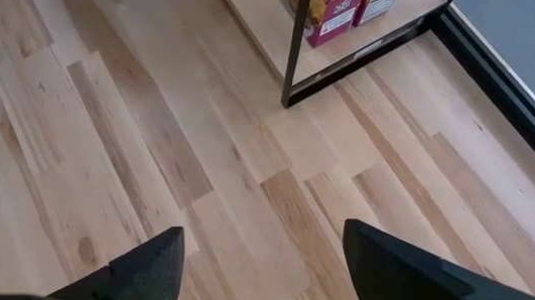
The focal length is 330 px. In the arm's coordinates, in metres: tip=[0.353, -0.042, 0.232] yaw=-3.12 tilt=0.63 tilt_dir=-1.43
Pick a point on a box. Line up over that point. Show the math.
Box: pixel (341, 14)
Where the gripper would land: (265, 256)
Gap right in the image ~ 0.076 m
Gap up in the image ~ 0.215 m
Image right, in the arm's axes = (cos(yaw), sin(yaw)) = (cos(-3.12), sin(-3.12)) = (-1.000, -0.022)
Image up, in the arm's axes = (-sin(yaw), cos(yaw)) = (0.022, -1.000)
Move = gap right * image right + gap up * image up = 0.076 * (-1.000, -0.022) + 0.215 * (0.022, -1.000) = (-0.071, -0.217) m
Target = tip + move = (0.353, -0.042) + (-0.071, -0.217) = (0.282, -0.259) m
Distance to move = sqrt((-0.071)**2 + (-0.217)**2) = 0.228 m
Lined up before moving (within 0.02 m)? 0.228 >= 0.02, so no
